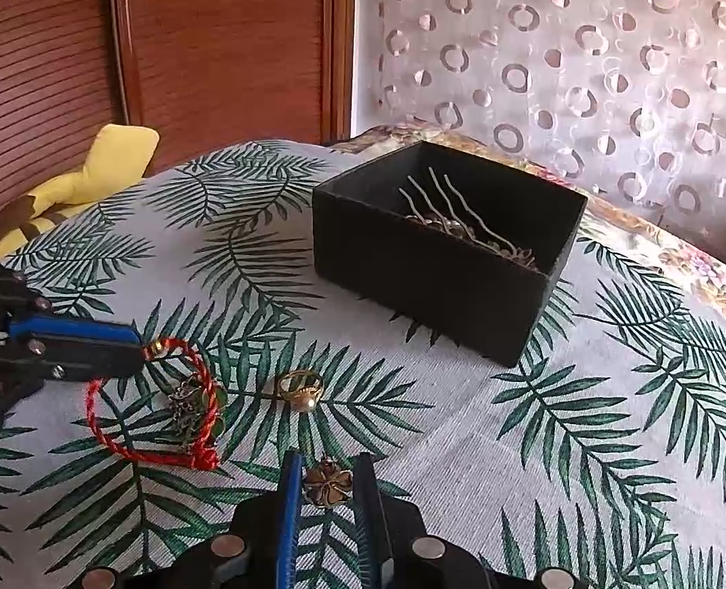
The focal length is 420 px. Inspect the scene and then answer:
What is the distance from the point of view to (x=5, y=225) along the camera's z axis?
42.6cm

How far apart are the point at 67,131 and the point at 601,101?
1980 mm

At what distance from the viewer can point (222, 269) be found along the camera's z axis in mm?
252

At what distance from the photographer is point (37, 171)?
0.64 metres

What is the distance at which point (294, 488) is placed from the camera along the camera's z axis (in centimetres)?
9.4

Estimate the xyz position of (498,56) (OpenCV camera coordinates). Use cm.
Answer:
(66.2, -116.6, 171.9)

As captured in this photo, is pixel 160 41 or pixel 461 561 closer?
pixel 461 561

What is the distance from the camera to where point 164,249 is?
27.1 centimetres

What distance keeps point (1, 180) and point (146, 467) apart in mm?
806

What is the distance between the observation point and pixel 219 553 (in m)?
0.07

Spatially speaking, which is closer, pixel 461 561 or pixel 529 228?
pixel 461 561

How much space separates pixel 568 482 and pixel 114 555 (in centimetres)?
18.1

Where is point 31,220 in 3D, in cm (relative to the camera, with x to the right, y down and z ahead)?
(-46.1, -12.8, 45.3)

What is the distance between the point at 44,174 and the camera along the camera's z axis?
0.66 metres

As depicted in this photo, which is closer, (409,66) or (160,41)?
(160,41)

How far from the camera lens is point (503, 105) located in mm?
1843

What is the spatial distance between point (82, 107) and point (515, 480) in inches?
37.59
